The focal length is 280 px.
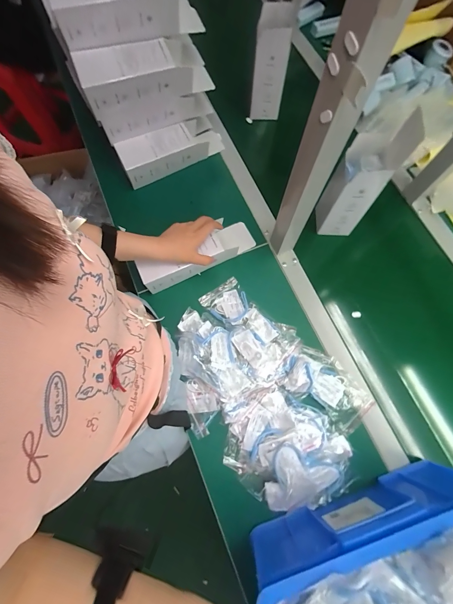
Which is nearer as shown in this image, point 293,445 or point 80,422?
point 80,422

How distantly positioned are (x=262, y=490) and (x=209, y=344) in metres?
0.26

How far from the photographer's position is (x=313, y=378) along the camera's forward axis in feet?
1.63

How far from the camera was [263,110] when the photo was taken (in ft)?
2.26

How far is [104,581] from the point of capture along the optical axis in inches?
11.08

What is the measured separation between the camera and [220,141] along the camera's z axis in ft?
2.23

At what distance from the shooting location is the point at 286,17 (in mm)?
536

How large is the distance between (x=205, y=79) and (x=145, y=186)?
0.25m

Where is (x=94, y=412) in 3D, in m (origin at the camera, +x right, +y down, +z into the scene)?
(-0.099, 0.083, 0.208)

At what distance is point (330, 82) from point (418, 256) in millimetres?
509

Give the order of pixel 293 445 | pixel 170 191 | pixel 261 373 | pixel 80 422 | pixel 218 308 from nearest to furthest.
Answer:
pixel 80 422 → pixel 293 445 → pixel 261 373 → pixel 218 308 → pixel 170 191

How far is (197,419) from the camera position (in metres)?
0.49

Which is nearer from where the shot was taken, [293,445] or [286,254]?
[293,445]

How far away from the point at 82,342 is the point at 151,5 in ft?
1.79

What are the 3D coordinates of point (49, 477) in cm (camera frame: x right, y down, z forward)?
(-11.0, 10.9, 17.2)

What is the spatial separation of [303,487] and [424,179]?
654 millimetres

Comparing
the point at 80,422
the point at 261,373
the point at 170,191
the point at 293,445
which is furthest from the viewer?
the point at 170,191

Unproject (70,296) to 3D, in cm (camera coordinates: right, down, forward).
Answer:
(-11.9, -0.4, 21.2)

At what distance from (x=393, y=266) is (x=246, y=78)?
2.442ft

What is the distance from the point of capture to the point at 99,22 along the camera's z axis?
0.42 m

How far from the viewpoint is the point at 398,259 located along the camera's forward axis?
0.67m

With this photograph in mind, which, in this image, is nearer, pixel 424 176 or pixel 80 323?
pixel 80 323

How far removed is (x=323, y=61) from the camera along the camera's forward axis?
78.2cm
